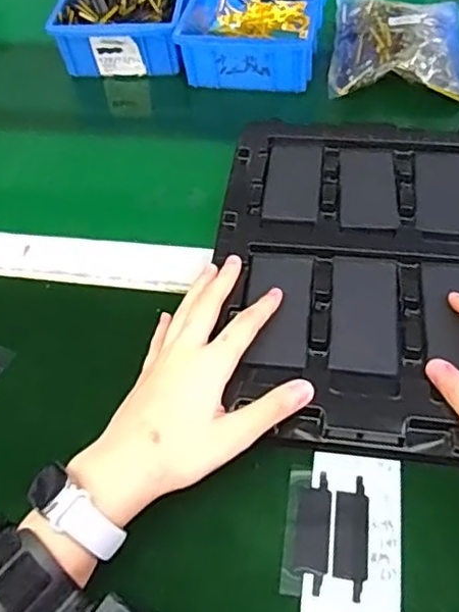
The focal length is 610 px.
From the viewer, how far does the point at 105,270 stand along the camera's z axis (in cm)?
49.2

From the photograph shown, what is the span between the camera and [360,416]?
38.3 centimetres

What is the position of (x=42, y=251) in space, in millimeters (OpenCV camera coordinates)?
(-154, -46, 508)

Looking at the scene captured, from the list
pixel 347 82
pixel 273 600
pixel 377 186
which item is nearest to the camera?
pixel 273 600

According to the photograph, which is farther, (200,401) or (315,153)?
(315,153)

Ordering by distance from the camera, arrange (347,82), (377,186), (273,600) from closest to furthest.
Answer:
(273,600) < (377,186) < (347,82)

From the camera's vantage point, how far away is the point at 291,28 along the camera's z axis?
63.1 cm

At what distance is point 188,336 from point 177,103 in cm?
34.3

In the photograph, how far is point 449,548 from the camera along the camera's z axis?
1.191 feet

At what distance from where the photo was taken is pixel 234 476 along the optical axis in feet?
1.290

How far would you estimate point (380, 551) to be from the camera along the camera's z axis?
1.197ft

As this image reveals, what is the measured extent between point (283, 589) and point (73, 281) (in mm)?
264

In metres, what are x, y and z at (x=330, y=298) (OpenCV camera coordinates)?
(0.071, -0.007, 0.428)

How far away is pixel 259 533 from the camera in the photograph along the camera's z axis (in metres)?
0.376

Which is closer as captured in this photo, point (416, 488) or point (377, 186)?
point (416, 488)

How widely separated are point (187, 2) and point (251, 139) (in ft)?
0.647

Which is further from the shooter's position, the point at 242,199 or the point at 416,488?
the point at 242,199

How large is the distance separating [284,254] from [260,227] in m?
0.030

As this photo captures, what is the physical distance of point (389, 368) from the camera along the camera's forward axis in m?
0.397

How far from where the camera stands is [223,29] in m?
0.638

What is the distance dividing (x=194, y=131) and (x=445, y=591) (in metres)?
0.489

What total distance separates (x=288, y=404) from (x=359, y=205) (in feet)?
0.585

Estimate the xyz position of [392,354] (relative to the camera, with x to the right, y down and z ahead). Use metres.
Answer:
(0.105, 0.030, 0.401)
